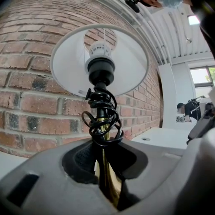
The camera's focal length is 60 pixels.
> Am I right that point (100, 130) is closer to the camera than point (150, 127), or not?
yes
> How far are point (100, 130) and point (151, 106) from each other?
738 mm
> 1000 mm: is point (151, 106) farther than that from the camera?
no
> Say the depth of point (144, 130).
511 mm
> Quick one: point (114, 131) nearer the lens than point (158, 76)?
yes
